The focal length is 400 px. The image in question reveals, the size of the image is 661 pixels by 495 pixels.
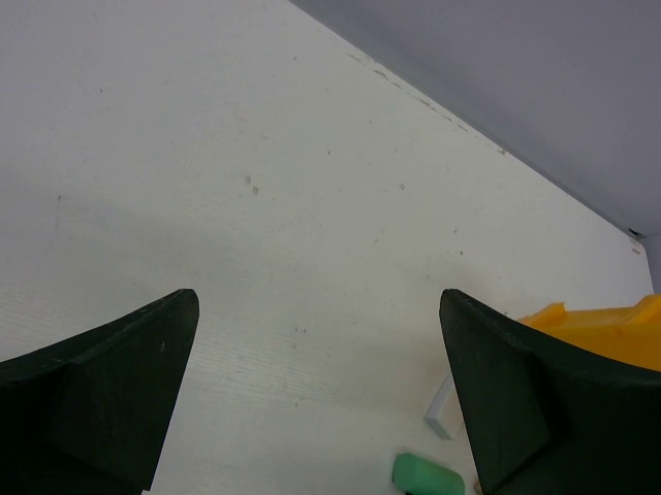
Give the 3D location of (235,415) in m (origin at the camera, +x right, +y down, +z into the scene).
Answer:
(-0.072, 0.117, 0.286)

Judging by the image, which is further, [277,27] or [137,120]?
[277,27]

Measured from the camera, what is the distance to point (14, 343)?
231 millimetres

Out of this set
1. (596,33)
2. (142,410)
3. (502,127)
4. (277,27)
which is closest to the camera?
(142,410)

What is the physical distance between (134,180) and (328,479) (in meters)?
0.270

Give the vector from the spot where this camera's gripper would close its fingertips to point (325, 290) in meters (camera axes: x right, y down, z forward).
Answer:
(-0.002, 0.011, 0.209)

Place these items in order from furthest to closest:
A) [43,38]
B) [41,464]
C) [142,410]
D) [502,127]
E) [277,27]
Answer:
[502,127] > [277,27] > [43,38] > [142,410] > [41,464]

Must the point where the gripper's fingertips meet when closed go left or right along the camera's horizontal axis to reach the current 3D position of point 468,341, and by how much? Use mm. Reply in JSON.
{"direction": "right", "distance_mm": 47}

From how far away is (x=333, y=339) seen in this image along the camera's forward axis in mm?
347

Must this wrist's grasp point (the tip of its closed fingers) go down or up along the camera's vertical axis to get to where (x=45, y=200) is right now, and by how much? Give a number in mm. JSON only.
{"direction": "up", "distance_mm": 57}

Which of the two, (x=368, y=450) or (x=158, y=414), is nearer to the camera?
(x=158, y=414)

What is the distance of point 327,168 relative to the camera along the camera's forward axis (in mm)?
401

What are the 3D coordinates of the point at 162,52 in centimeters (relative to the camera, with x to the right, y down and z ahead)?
(-14.8, -16.8, 33.8)

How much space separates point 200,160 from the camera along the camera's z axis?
0.328 m

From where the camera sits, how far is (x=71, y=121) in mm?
283

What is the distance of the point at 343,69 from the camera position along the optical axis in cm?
45.5

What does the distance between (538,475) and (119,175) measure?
0.306m

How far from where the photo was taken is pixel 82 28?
306mm

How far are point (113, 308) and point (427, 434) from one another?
0.291m

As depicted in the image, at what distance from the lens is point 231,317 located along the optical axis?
0.305 m

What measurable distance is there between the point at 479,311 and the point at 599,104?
1.909 ft

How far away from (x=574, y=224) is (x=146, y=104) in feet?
2.128

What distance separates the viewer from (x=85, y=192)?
0.274 meters

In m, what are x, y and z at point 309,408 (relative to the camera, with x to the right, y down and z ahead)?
(-0.022, 0.125, 0.318)

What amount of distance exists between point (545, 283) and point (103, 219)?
543mm

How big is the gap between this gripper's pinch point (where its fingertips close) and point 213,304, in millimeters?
174

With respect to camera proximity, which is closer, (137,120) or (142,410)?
(142,410)
